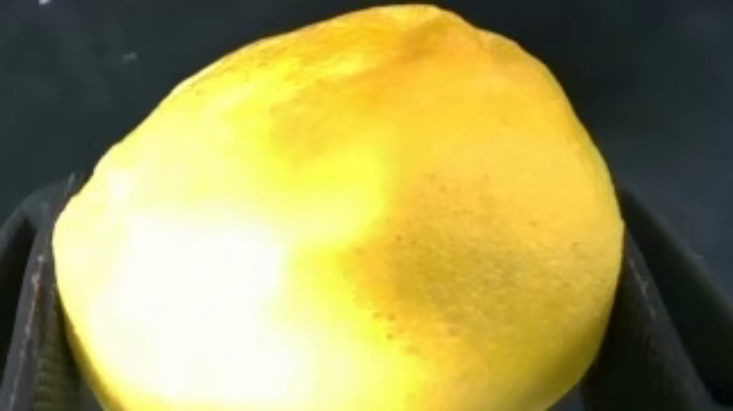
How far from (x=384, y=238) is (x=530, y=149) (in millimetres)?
21

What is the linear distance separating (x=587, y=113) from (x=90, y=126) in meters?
0.091

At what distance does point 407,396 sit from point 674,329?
3.2 cm

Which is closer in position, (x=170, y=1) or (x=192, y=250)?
(x=192, y=250)

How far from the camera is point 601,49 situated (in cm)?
14.0

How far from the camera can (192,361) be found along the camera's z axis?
8.0 cm

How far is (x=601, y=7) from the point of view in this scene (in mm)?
137

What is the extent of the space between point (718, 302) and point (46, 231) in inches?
3.31

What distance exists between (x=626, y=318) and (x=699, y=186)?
0.073m

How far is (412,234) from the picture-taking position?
3.12 inches

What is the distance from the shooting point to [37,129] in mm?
122

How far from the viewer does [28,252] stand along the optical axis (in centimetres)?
9.4

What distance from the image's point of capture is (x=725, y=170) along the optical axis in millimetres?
156

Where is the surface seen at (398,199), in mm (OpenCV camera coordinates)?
(3, -1, 79)

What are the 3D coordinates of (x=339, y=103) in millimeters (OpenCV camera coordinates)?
(-3, -11, 83)

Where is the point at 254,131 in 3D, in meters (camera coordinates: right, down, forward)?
(-0.013, -0.008, 0.083)

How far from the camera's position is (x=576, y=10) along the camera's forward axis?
0.136 m

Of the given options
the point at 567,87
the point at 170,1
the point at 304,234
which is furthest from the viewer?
the point at 567,87

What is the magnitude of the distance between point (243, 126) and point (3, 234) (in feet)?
0.129

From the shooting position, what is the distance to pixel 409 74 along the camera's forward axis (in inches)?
3.36

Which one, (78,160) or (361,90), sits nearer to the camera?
(361,90)

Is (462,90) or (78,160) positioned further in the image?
(78,160)

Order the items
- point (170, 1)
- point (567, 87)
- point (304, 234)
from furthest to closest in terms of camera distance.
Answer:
point (567, 87)
point (170, 1)
point (304, 234)
